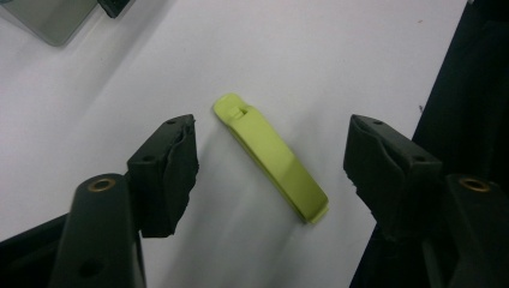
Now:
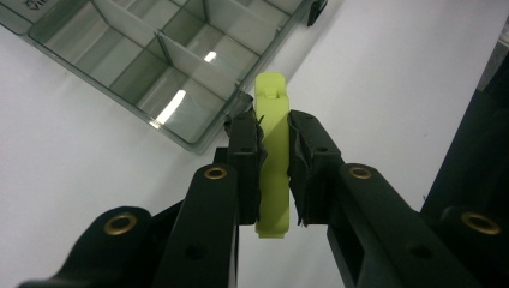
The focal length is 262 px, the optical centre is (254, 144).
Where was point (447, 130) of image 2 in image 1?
[448, 15]
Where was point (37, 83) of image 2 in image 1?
out of view
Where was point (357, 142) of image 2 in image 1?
[323, 29]
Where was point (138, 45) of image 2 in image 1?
out of view
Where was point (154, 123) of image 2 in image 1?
out of view
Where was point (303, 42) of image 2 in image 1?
out of view
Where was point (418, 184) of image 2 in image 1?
[412, 89]
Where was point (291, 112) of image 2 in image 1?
on the gripper
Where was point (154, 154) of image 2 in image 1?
out of view
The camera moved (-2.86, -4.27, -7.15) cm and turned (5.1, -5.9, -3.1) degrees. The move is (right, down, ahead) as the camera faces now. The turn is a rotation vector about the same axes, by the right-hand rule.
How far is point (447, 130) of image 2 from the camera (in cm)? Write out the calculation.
Same point in image 1: (448, 15)
Lens distortion: small
Corrected for the turn = (448, 15) rotated by (-5.1, 5.9, 3.1) degrees = (491, 45)
Parallax in y = 45 - 130 = -85 px
Pixels from centre = 45 - 144 = -99 px
Depth = (focal length · move down - pixels from centre · move ahead) / parallax = (262 · (-4.27) - (-99) · (-7.15)) / (-85) = (-1118.74 - 707.85) / (-85) = -1826.59 / (-85) = 21.5 cm
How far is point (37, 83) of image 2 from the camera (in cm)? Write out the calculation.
Same point in image 1: out of view, so can't triangulate
Estimated depth ≈ 19.6 cm
